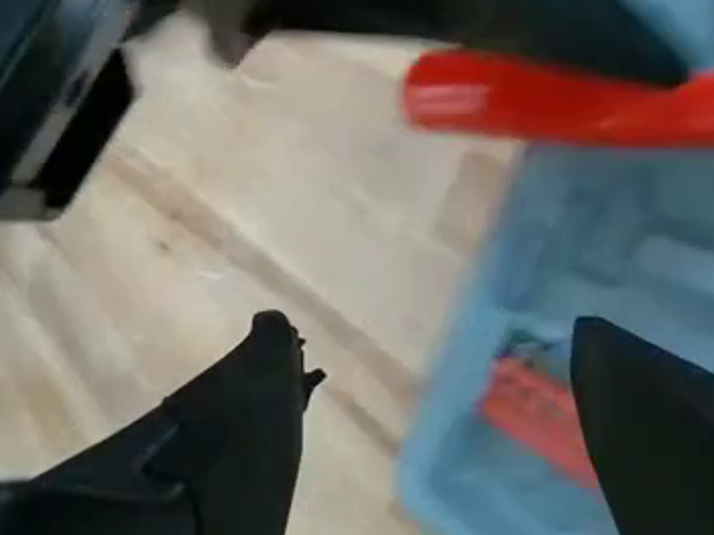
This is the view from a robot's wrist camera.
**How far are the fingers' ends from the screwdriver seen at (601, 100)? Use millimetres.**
65 mm.

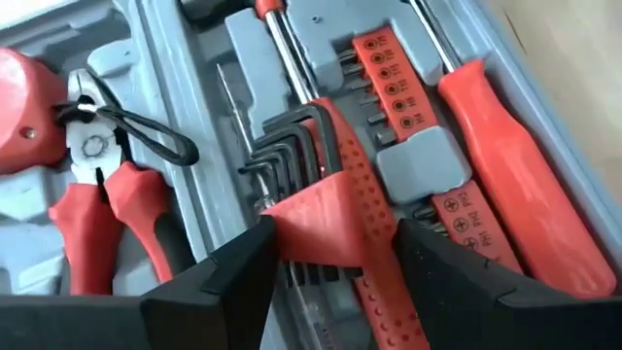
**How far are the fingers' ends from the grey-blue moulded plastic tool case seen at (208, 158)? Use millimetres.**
57 mm.

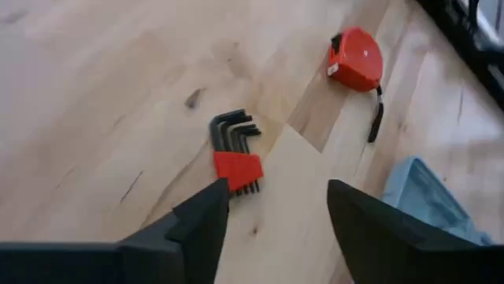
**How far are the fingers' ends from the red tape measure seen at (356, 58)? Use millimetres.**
195 mm.

